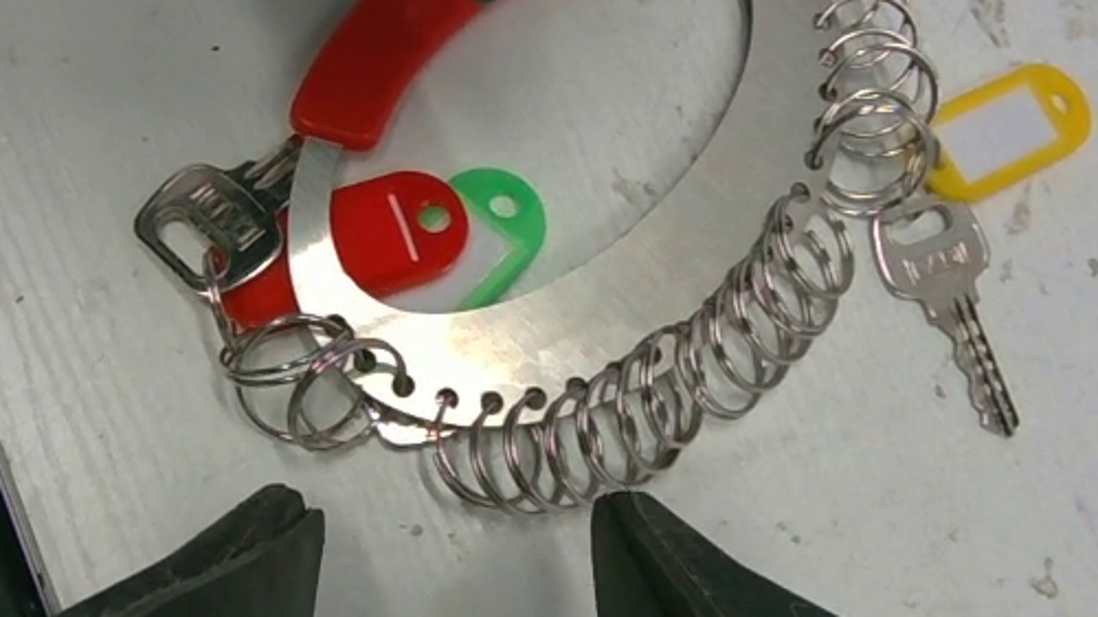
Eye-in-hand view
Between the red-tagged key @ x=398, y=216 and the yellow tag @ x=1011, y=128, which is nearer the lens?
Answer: Of the red-tagged key @ x=398, y=216 and the yellow tag @ x=1011, y=128, the one nearer the lens is the red-tagged key.
